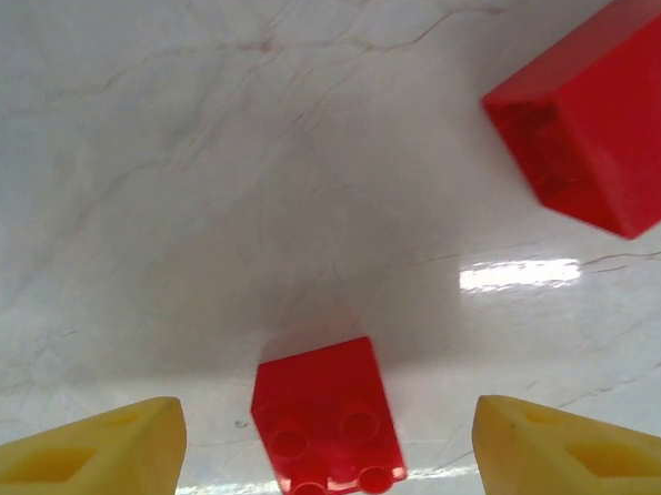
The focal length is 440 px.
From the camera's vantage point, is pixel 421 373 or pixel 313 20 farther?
pixel 421 373

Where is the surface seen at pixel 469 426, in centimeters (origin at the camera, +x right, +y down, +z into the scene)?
(4.0, 5.2, 12.6)

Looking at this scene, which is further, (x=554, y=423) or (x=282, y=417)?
(x=282, y=417)

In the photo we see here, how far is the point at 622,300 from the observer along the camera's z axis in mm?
117

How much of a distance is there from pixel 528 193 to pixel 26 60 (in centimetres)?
11.8

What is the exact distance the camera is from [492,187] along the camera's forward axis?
106mm

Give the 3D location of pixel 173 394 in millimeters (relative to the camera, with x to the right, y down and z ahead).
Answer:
(-43, 40, 118)

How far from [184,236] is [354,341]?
2.00 inches

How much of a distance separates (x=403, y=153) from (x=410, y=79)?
1.6cm

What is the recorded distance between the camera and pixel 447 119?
10.1cm

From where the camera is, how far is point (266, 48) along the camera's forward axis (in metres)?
0.095

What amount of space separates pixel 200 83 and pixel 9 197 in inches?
2.08

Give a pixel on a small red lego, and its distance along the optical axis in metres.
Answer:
(326, 425), 0.100 metres

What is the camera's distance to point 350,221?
0.350 feet

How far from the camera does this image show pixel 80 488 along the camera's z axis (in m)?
0.057

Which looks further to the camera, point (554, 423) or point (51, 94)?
point (51, 94)

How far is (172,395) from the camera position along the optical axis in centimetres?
11.8

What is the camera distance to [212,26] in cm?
9.3

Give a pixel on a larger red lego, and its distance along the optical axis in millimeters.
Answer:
(592, 131), 76 millimeters
